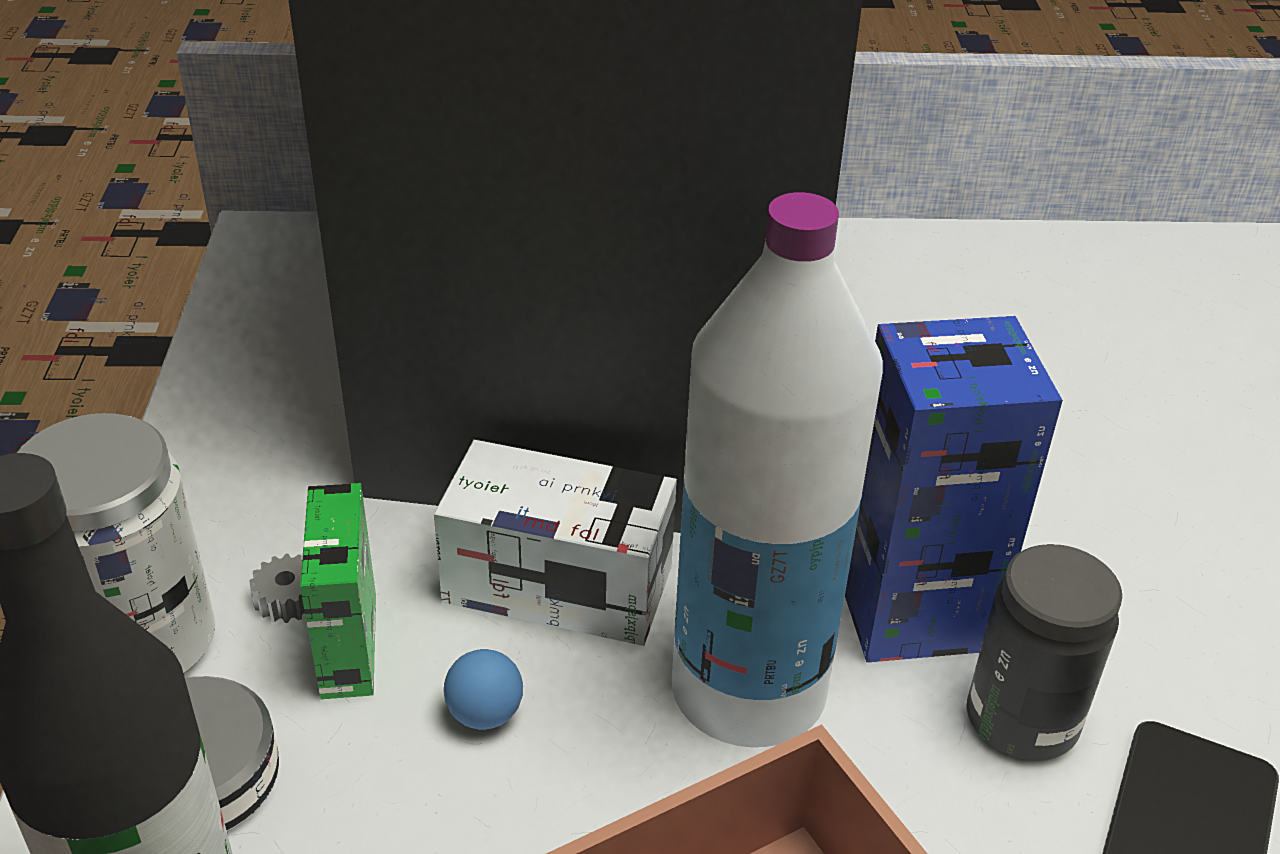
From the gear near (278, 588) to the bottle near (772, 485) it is 33.3 centimeters.
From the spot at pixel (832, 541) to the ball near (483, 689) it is 20.4 centimeters.
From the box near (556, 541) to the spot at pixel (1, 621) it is 136.8 centimeters.
